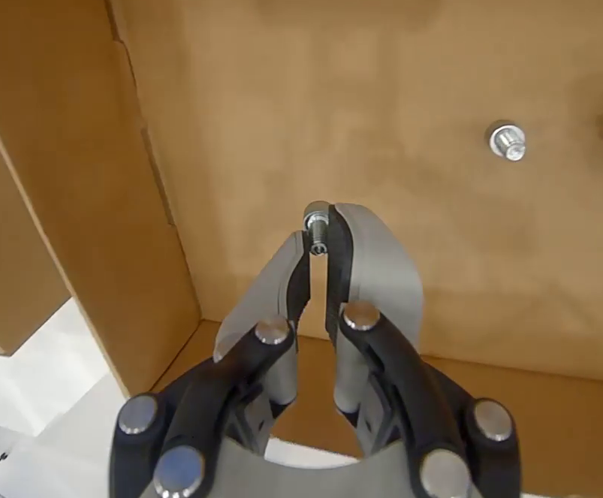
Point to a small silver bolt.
315,222
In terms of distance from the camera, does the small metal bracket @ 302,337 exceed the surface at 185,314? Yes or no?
No small metal bracket in view, so I can't say.
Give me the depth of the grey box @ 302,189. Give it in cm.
I don't see any grey box in this image.
